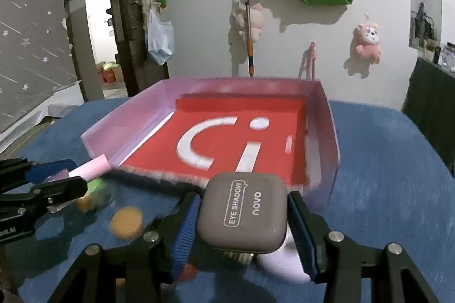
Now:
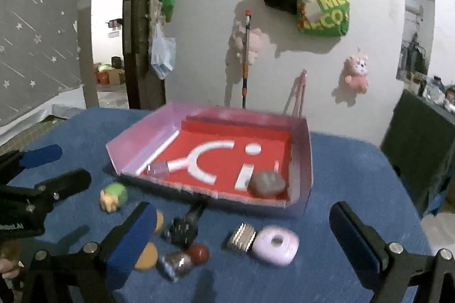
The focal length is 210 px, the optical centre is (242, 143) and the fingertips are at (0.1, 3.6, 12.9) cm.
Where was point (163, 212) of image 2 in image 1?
[143, 210]
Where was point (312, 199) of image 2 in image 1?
[338, 180]
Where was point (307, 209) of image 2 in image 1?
[333, 194]
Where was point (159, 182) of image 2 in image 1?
[136, 171]
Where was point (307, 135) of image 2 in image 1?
[324, 101]
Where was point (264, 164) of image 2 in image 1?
[273, 140]
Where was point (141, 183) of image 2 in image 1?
[117, 174]
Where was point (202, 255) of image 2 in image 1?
[188, 268]
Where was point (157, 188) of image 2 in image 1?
[137, 179]
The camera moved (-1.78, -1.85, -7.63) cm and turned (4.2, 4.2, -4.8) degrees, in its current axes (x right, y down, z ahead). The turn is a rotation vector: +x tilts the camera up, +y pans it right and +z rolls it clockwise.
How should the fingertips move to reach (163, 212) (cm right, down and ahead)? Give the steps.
Match in image 1: (143, 210)
Lens distortion: significant, but it mostly cancels in the depth
Corrected for the turn = (143, 210) rotated by (-4.2, -4.2, 4.8) degrees = (114, 221)
Parallax in x = 114 - 163 = -49 px
Pixels from centre = 114 - 242 = -128 px
Depth = (focal length * move right - pixels from centre * move ahead) / parallax = (210 * (-1.78) - (-128) * (-7.63)) / (-49) = (-373.8 - 976.64) / (-49) = -1350.44 / (-49) = 27.6 cm
Right of the camera: about -11.5 cm
Down from the camera: about 10.0 cm
From the fingertips = (right, down, depth) - fingertips = (-11.5, 10.0, 27.6) - (0.1, 3.6, 12.9) = (-11.6, 6.4, 14.7) cm
Between the fingers? no
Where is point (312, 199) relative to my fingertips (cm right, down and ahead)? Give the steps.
Match in image 1: (338, 180)
Lens distortion: too large to triangulate
Depth by eye: about 31.3 cm
Right of the camera: about 11.1 cm
Down from the camera: about 9.0 cm
From the fingertips = (right, down, depth) - fingertips = (11.1, 9.0, 31.3) - (0.1, 3.6, 12.9) = (11.0, 5.4, 18.4) cm
Between the fingers? no
